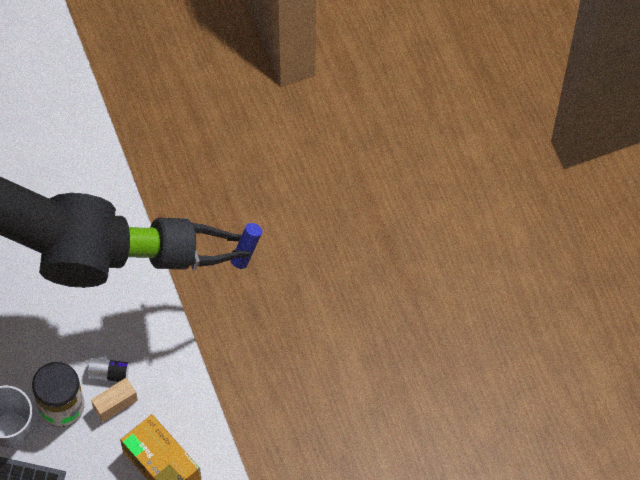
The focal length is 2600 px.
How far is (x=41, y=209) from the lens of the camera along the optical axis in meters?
3.88

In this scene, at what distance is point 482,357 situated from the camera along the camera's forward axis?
516.6cm

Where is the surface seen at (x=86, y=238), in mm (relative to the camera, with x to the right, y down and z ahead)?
(-349, -2, 3889)

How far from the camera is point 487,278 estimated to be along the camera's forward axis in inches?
205.89

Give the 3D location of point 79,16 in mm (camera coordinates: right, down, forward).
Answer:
(-504, -468, 5448)

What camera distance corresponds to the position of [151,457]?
405.1 cm

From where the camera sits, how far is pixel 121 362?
4.15 metres

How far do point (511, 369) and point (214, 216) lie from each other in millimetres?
678

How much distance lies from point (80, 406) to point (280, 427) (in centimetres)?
105.1

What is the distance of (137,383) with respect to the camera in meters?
4.17

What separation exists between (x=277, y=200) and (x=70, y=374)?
4.286 feet

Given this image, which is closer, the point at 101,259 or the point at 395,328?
the point at 101,259

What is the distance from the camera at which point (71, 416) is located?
4103mm

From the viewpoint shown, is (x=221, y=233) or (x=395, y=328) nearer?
(x=221, y=233)

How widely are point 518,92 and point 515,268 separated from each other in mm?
392

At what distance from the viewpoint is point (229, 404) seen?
5.13m
